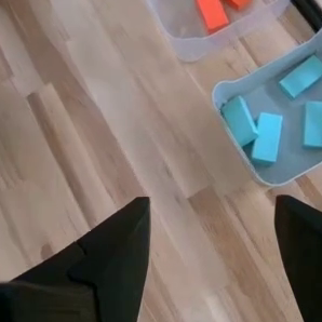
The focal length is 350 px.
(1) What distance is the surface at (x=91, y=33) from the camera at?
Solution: That's 20.9 in.
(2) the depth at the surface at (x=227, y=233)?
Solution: Looks like 17.7 in.
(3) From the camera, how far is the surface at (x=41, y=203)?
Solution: The depth is 19.3 in.
